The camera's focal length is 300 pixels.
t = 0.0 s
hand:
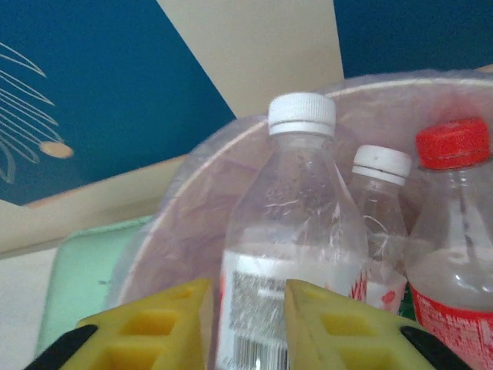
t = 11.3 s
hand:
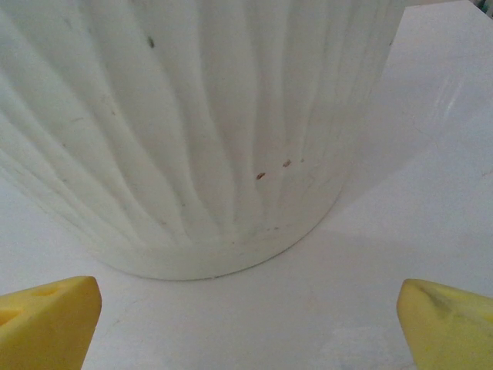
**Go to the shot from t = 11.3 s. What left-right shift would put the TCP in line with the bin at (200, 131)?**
Left by 0.6 inches

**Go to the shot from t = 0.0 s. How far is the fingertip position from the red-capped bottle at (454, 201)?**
4.7 inches

